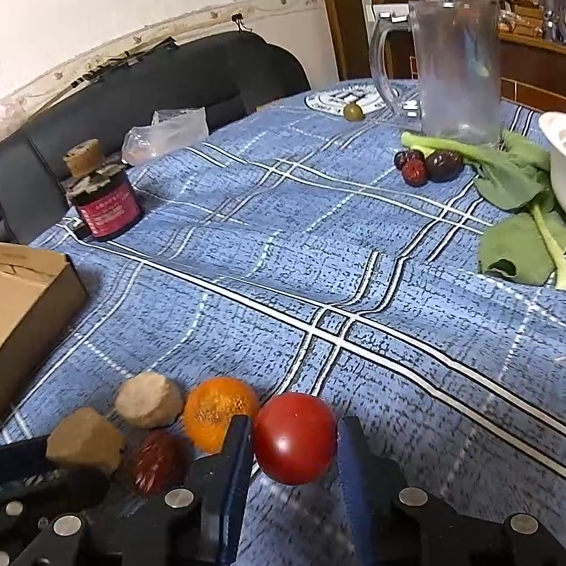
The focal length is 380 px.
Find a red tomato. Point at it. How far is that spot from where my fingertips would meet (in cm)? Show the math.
Where the fingertips would meet: pixel (295, 433), depth ≈ 12.9 cm
Red tomato: pixel (294, 433), depth ≈ 11.6 cm
Ahead = object depth − fingertip depth = 11.6 − 12.9 = -1.3 cm
Right of the fingertips ≈ 0.0 cm
Down from the fingertips ≈ -0.3 cm
Distance = √(ahead² + right² + down²) = √((-1.3)² + 0.0² + (-0.3)²) = 1.3 cm
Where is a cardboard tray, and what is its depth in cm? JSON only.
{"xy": [5, 304], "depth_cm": 26.7}
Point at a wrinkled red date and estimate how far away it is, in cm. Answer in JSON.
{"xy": [158, 464], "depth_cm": 14.2}
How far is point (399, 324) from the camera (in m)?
0.173
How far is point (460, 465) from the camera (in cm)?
12.7
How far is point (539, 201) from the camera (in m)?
0.219
